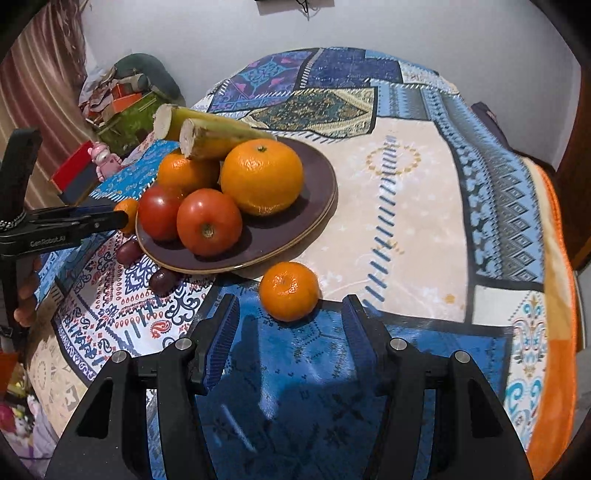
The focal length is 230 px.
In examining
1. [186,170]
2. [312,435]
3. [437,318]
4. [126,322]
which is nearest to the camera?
[312,435]

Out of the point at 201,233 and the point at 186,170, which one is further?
the point at 186,170

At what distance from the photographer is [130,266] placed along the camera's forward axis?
0.170 m

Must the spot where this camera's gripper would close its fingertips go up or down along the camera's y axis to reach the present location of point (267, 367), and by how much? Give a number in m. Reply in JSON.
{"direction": "down", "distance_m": 0.034}

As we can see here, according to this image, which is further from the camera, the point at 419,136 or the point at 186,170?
the point at 419,136

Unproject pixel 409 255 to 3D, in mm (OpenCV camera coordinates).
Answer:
(82, 7, 141)

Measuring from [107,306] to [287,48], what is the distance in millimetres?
1439

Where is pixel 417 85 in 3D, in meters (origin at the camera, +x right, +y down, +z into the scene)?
(0.246, -0.306, 0.305)

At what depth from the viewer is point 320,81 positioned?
0.375m

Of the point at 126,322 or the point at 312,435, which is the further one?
the point at 126,322

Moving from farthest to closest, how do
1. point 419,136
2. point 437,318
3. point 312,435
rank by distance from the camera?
point 419,136 → point 437,318 → point 312,435

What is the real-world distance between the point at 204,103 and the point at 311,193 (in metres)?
0.444

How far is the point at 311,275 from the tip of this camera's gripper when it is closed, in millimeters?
22

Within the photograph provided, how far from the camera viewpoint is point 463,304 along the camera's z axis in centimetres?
11.0

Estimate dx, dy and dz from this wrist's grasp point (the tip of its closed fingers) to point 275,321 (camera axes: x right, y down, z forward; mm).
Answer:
(-9, 10, 6)

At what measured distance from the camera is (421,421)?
0.129 feet

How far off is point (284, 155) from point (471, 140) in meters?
0.219

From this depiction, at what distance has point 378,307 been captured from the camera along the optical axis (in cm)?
12.9

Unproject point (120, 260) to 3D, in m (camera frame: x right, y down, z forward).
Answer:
(-0.152, 0.013, 0.165)

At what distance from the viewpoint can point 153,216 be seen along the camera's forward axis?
150 millimetres

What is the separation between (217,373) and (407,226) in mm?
153

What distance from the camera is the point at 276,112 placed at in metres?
0.350

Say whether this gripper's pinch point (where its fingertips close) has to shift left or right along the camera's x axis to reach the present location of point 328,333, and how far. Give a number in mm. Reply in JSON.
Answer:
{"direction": "right", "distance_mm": 22}

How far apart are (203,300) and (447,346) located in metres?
0.162

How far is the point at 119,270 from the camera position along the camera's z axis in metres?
0.169

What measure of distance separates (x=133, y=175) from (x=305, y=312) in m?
0.339

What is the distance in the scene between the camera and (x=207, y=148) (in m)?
0.159
